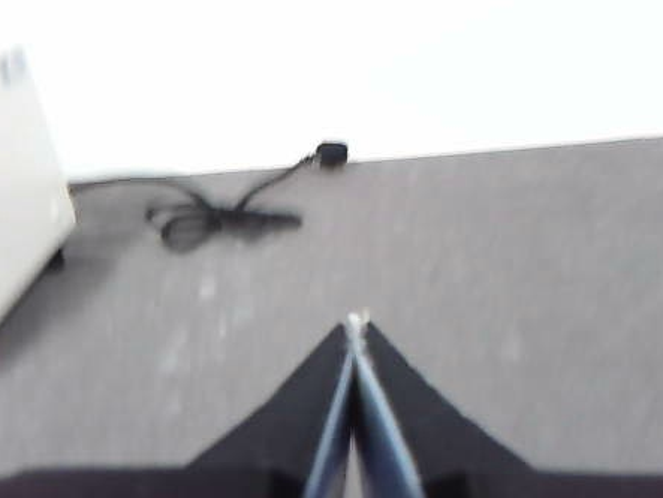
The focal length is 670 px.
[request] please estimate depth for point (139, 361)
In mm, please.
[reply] About 484 mm from the camera.
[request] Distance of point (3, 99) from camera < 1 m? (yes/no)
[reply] yes
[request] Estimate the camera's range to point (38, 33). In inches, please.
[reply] It's 28.2 in away.
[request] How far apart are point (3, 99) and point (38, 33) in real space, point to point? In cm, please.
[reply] Looks like 25.1 cm.
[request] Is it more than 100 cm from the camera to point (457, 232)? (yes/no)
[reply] no
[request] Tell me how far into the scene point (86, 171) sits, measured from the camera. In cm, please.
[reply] Approximately 80.0 cm.
